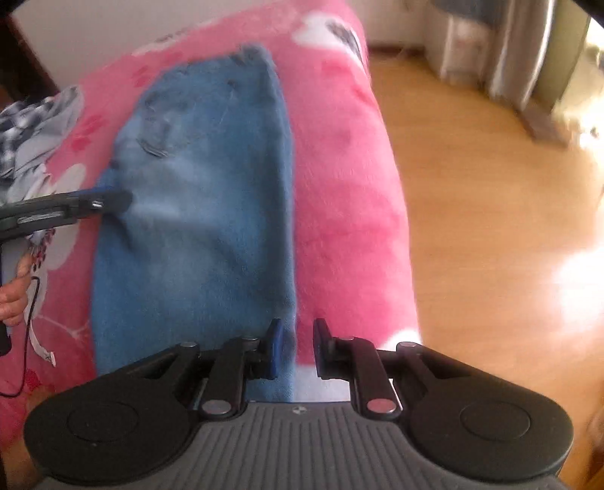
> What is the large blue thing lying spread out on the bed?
It is a piece of blue denim-like clothing.
> How far away from the viewer does point column 352, row 196 sit?
Approximately 22.2 cm
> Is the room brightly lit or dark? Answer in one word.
Bright
> What's the depth of point column 466, row 240 in this frame?
Approximately 69.9 cm
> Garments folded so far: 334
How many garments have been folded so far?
334 garments
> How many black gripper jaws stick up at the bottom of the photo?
Two jaws
> Point column 395, row 420 closer than the spot at column 199, row 210?
Yes
